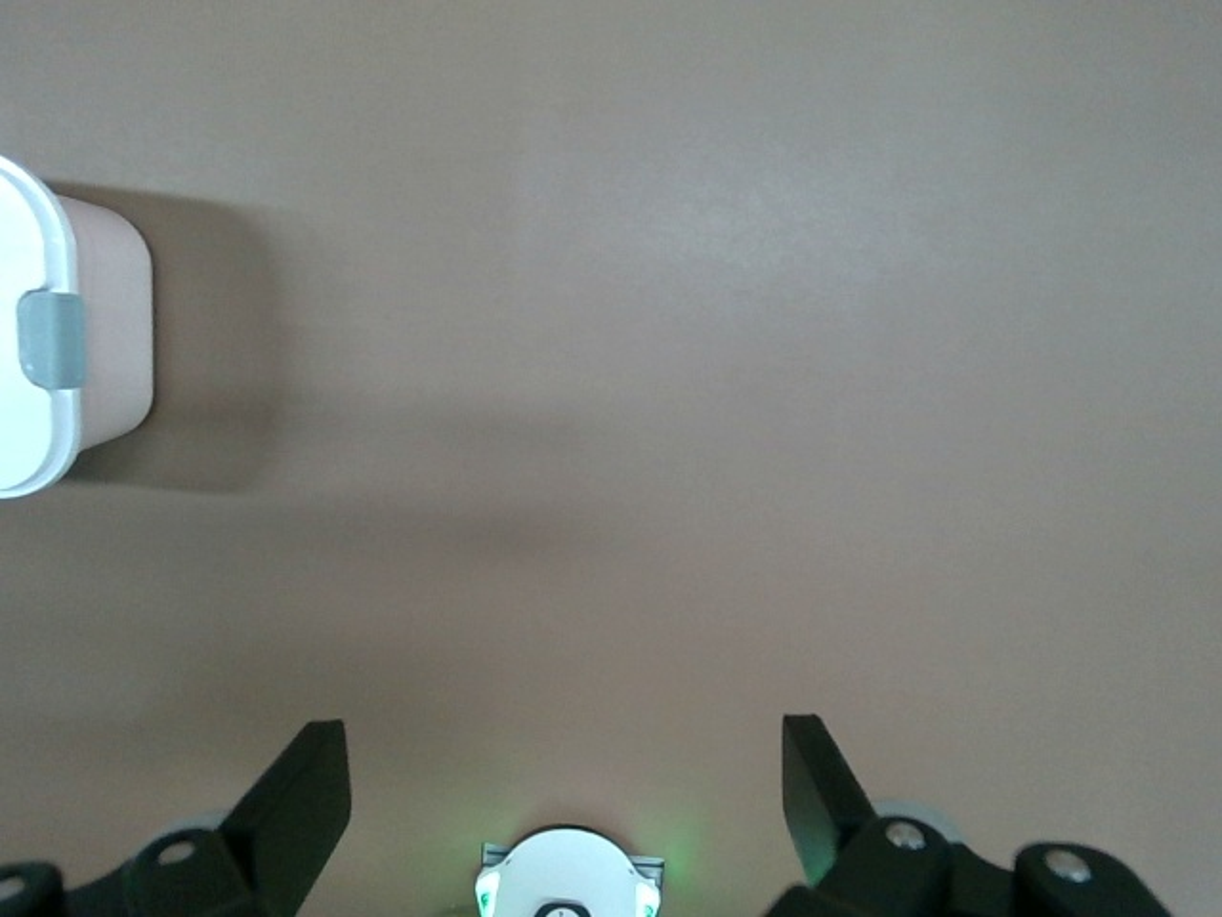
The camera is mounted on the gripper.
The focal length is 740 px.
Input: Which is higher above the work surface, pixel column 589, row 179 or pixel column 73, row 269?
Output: pixel column 73, row 269
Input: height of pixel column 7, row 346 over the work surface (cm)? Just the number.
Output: 15.2
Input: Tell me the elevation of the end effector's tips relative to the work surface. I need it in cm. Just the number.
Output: 50.4
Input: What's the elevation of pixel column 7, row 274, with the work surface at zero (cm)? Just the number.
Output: 15.3
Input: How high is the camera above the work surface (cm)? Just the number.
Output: 65.1
